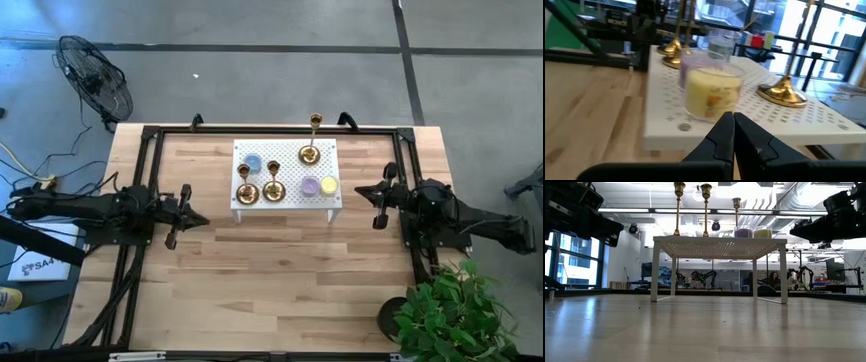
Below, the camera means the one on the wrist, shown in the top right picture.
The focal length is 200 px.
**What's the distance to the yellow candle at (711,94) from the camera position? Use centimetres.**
It's about 15.8 cm away.

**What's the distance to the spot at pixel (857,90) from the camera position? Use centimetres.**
It's about 430.6 cm away.

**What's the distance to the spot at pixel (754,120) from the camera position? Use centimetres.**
It's about 18.5 cm away.

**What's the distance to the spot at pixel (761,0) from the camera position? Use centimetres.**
It's about 386.1 cm away.

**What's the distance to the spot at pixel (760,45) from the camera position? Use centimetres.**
It's about 242.7 cm away.

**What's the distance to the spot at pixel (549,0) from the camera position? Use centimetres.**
It's about 60.8 cm away.

